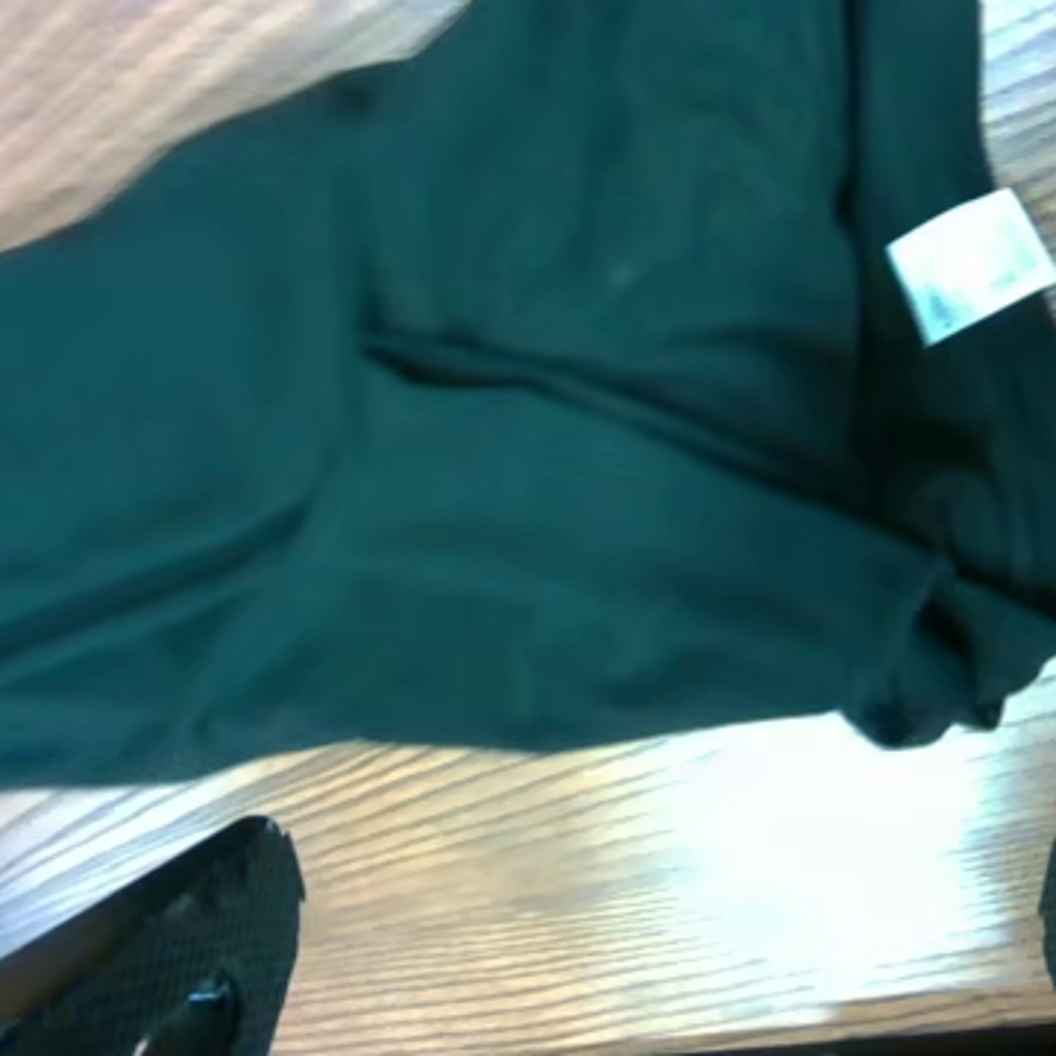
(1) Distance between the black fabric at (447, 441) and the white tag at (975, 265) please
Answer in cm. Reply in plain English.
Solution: Taking depth into account, the black fabric at (447, 441) and the white tag at (975, 265) are 14.0 cm apart.
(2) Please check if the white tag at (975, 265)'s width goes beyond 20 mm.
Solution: yes
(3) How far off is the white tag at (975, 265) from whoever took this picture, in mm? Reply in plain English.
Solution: The white tag at (975, 265) is at a depth of 227 mm.
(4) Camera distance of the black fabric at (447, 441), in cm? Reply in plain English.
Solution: The black fabric at (447, 441) is at a depth of 25.1 cm.
